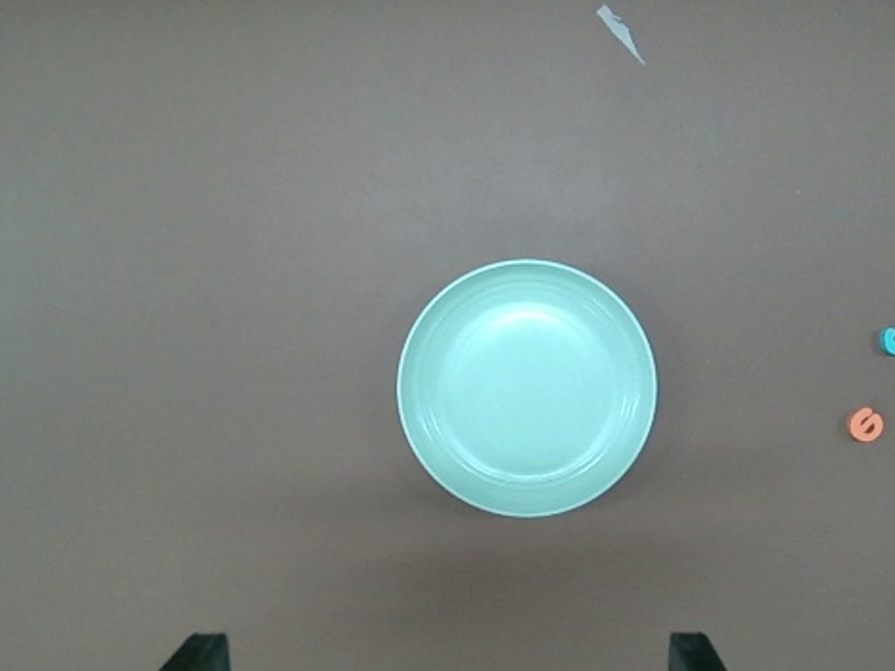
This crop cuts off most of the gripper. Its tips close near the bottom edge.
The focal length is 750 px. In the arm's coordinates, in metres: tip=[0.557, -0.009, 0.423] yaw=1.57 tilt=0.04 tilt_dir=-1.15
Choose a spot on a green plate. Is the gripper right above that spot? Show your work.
Green plate: pixel (527, 388)
Spot straight below the gripper: (507, 391)
Error right in the image ~ 0.016 m
Error up in the image ~ 0.002 m
Image right, in the arm's axes = (cos(yaw), sin(yaw)) = (cos(1.57), sin(1.57)) = (0.001, 1.000)
Image up, in the arm's axes = (-sin(yaw), cos(yaw)) = (-1.000, 0.001)
Move = error right * image right + error up * image up = 0.016 * (0.001, 1.000) + 0.002 * (-1.000, 0.001) = (-0.002, 0.016) m
New position = tip + move = (0.557, -0.009) + (-0.002, 0.016) = (0.555, 0.007) m
Length of the move = sqrt((-0.002)**2 + 0.016**2) = 0.016 m
Lined up (within 0.02 m)? 0.016 < 0.02, so yes
